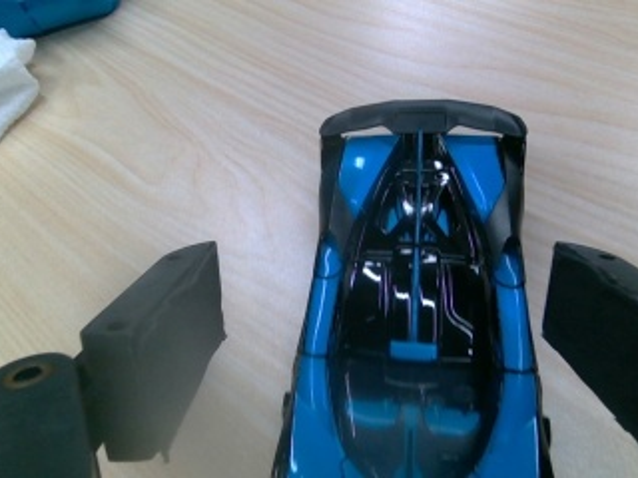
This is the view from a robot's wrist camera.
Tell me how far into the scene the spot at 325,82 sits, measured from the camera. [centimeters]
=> About 21.1 centimeters
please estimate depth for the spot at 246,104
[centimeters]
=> About 21.3 centimeters
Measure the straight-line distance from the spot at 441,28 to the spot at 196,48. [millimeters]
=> About 133 millimeters
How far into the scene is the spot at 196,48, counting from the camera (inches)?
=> About 9.6 inches
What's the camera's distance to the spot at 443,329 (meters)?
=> About 0.096 meters
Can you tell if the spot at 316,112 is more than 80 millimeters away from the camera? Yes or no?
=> Yes
